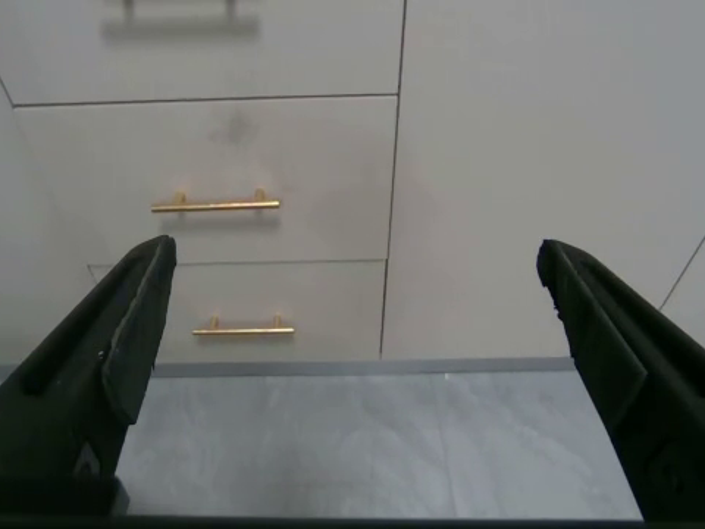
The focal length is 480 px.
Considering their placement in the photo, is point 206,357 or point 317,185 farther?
point 206,357

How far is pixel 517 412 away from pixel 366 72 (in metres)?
0.589

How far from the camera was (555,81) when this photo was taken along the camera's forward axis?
0.495m

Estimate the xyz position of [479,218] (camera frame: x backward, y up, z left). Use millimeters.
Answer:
(-616, 59, -159)

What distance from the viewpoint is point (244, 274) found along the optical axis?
0.676 metres

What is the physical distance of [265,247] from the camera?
639 millimetres

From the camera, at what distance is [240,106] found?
495 mm

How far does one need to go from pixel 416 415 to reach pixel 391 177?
41.6 centimetres

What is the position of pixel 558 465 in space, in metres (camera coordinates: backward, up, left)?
(-0.730, -0.299, -0.307)

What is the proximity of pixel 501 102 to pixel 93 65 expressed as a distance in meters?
0.415

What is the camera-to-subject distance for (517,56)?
18.71 inches

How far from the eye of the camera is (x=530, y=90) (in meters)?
0.499

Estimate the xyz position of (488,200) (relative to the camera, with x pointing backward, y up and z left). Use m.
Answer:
(-0.597, 0.078, -0.165)

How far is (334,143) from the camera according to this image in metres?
0.531

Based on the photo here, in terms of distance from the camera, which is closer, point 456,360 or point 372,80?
point 372,80

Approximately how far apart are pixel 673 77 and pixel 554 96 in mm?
115

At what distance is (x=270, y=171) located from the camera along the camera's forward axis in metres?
0.553

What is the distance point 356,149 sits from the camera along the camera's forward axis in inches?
21.11

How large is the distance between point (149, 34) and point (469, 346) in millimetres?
646

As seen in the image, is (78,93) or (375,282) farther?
(375,282)

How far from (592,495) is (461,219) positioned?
449 mm
